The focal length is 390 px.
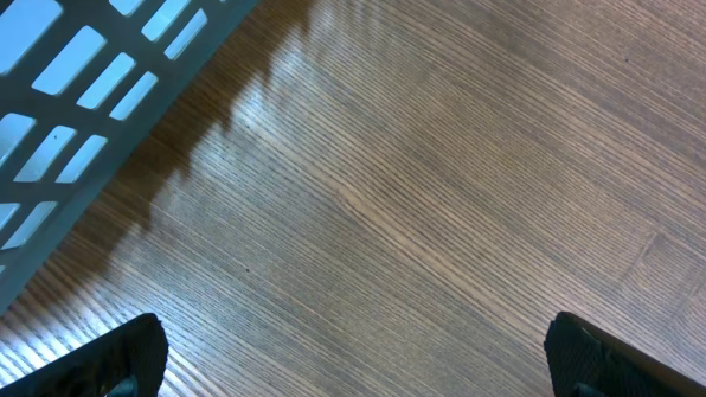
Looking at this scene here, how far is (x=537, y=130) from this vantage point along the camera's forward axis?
0.739ft

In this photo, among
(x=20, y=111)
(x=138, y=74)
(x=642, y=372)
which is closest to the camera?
(x=642, y=372)

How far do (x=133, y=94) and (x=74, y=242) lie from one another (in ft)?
0.332

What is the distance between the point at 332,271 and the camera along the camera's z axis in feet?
0.719

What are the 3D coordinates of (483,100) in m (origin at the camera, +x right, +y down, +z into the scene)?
(0.078, -0.058, 0.227)

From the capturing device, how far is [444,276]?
0.718 feet

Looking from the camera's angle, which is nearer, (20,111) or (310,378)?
(20,111)

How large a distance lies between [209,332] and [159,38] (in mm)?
153

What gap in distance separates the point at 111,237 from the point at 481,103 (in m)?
0.228

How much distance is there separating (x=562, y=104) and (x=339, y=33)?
140 millimetres

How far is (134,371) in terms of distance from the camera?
0.083 m

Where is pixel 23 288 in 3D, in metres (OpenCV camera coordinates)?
(-0.186, 0.051, 0.218)

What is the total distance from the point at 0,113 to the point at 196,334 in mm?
144

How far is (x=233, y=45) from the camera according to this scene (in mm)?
229

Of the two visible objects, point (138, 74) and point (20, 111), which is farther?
point (138, 74)

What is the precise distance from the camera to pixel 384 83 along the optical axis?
0.747ft

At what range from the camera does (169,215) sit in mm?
222

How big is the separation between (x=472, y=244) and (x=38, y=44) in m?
0.206

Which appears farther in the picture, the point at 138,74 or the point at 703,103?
the point at 703,103

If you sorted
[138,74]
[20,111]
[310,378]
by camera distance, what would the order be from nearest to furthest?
1. [20,111]
2. [138,74]
3. [310,378]

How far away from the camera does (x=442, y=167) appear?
0.734 feet

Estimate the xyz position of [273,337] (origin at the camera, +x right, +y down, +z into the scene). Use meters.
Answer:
(-0.045, 0.078, 0.216)

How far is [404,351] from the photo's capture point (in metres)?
0.216
